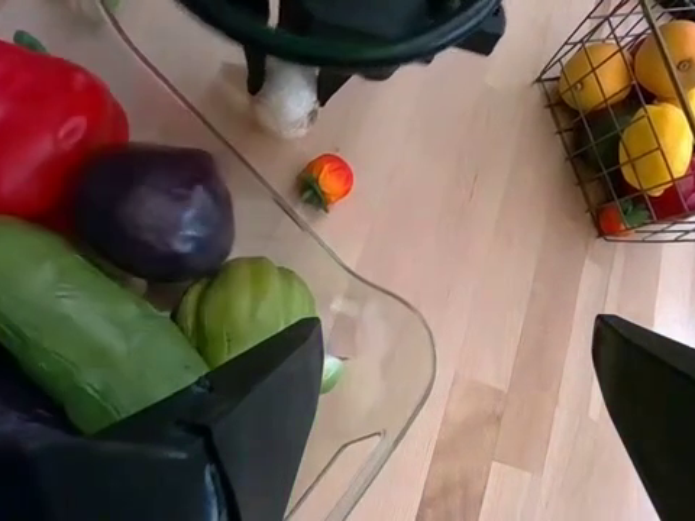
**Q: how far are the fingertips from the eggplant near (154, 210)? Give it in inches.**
The fingertips are 5.7 in from the eggplant near (154, 210).

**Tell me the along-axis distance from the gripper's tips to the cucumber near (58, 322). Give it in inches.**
Estimated 2.2 in.

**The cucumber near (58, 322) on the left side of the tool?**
yes

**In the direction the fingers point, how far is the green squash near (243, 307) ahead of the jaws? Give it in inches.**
About 4.1 in.

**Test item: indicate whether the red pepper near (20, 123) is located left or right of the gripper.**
I'm going with left.

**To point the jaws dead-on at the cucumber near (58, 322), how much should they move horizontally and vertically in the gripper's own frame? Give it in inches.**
In the tool frame, pointing the fingers straight at the cucumber near (58, 322) calls for a shift of 5.5 in to the left and 1.0 in down.

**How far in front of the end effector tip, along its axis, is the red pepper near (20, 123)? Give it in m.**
0.101 m or so.

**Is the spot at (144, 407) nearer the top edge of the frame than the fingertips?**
No.

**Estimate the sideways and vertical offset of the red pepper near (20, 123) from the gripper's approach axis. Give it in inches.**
To center the red pepper near (20, 123) on the tool axis, the gripper moves 6.6 in to the left and 1.6 in up.

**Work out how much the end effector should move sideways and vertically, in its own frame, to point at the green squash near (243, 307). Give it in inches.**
The alignment correction needed for the green squash near (243, 307) in the end effector's frame is 3.5 in to the left and 1.7 in down.

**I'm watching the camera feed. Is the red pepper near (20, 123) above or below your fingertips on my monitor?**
The red pepper near (20, 123) appears above the fingertips in the picture.

